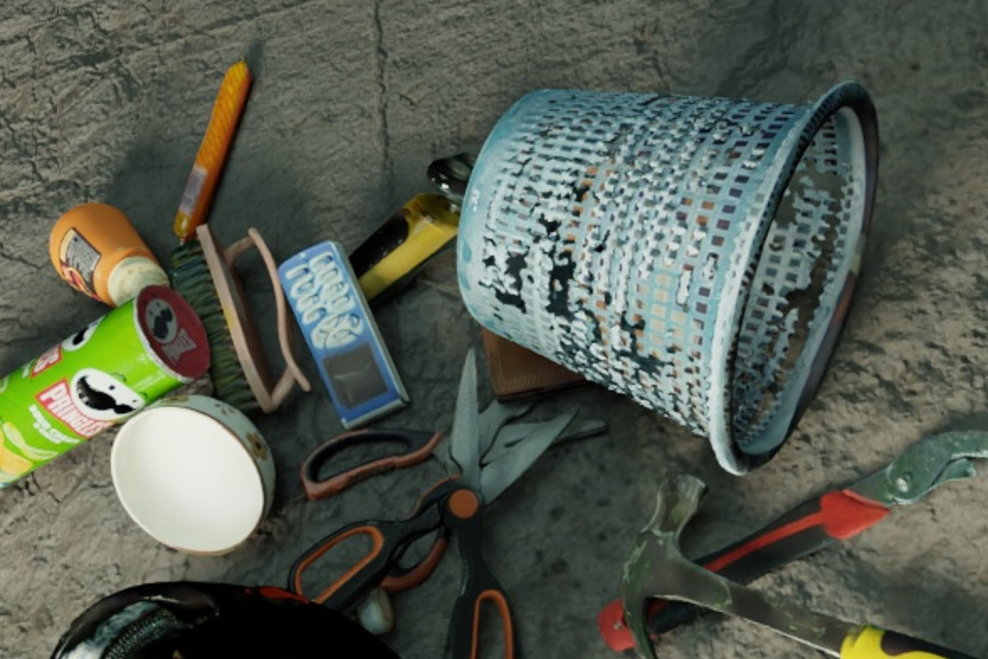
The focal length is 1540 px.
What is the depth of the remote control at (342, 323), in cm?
106.1
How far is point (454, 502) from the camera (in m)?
1.027
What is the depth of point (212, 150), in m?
1.173
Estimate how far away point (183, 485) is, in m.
1.027
